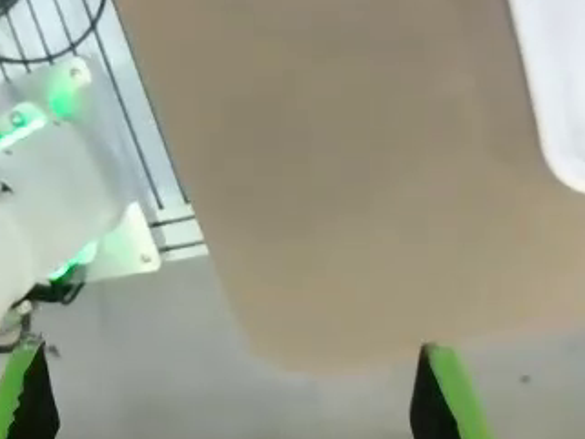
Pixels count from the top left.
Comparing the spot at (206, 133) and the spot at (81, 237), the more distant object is the spot at (81, 237).
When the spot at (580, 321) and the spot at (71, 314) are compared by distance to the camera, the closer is the spot at (580, 321).
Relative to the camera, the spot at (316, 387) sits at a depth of one thousand seven hundred sixty millimetres.
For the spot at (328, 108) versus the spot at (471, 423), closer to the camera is the spot at (471, 423).
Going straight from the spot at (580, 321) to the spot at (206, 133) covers three hundred twenty-six millimetres.
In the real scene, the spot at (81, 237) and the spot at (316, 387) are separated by one thousand two hundred sixty-two millimetres, point to point.
